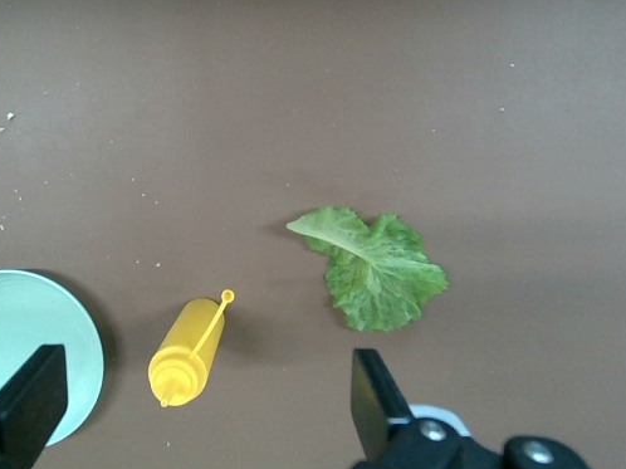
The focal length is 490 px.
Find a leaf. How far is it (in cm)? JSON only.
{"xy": [381, 274], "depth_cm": 49.3}
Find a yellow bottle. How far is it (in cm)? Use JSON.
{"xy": [180, 367], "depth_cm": 37.7}
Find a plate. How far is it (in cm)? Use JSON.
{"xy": [0, 314], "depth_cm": 53.3}
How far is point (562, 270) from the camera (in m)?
0.502
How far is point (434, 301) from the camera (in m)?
0.511
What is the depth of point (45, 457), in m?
0.547
